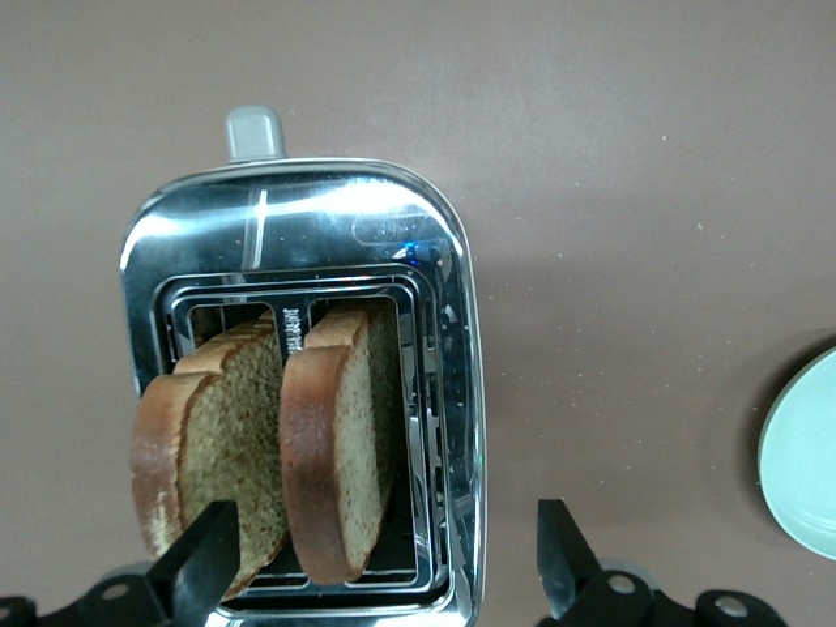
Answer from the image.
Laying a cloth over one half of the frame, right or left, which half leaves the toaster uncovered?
Right.
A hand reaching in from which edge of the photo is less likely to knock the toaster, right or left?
Right.
